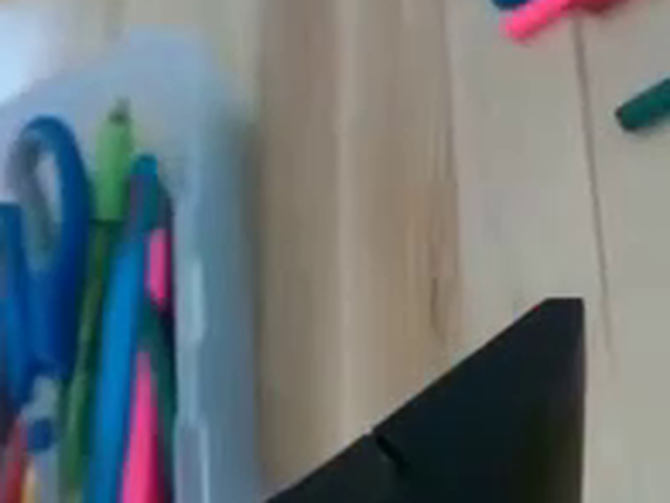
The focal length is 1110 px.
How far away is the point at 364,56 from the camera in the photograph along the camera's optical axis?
375mm

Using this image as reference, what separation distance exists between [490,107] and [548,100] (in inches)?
0.80

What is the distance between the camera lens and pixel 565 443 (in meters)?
0.091

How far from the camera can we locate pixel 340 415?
333mm

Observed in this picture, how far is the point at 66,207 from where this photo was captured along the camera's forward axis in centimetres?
39.4

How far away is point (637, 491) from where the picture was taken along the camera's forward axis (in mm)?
264

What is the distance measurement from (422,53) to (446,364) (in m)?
0.105

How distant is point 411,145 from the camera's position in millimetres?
348

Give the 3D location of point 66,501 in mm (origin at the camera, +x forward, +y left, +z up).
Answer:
(368, 76, -73)

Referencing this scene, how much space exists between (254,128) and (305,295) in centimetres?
7.2

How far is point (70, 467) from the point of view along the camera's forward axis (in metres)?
0.368

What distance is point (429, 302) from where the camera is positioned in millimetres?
325

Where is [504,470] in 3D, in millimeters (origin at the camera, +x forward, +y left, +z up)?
(71, -11, -14)

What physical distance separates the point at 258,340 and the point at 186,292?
3.6 cm

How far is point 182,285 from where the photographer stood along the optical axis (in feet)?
1.112

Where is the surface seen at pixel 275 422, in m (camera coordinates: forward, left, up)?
(0.349, 0.015, -0.050)

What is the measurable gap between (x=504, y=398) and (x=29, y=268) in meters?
0.332
